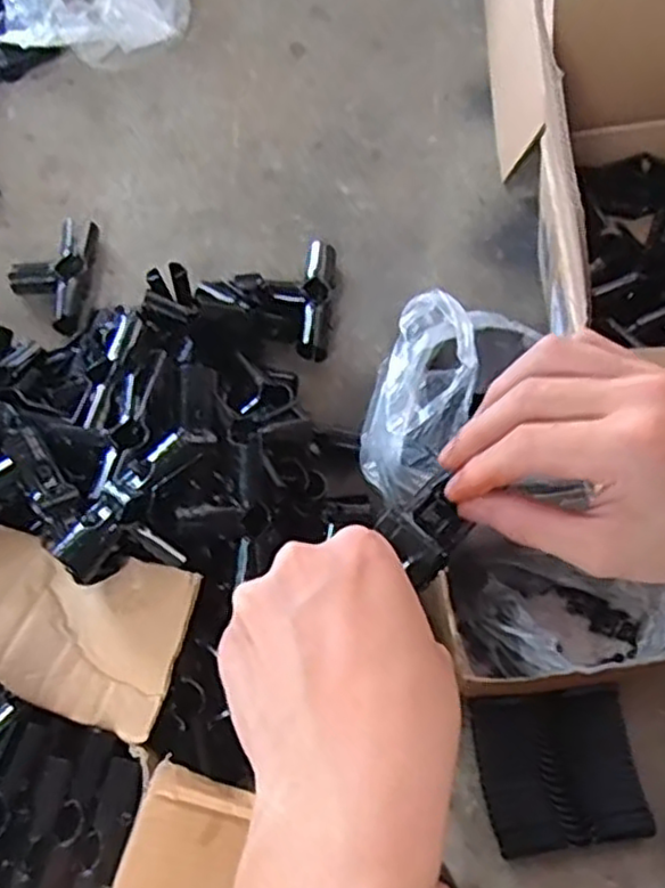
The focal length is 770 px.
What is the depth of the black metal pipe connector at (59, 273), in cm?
86.0
